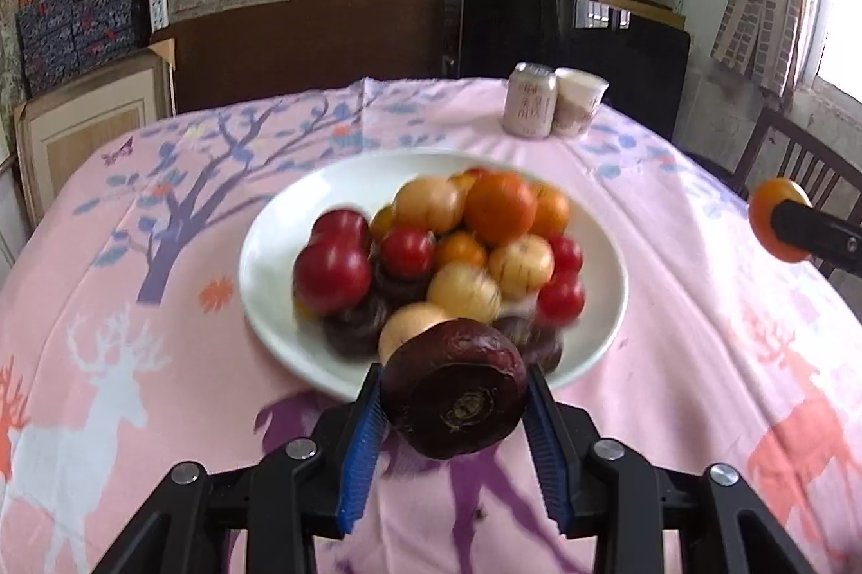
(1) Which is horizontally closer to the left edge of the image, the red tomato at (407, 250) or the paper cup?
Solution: the red tomato
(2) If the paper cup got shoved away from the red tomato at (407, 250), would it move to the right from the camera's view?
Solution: yes
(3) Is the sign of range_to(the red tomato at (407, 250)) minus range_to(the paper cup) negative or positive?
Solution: negative
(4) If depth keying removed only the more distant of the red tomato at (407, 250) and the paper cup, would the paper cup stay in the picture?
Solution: no
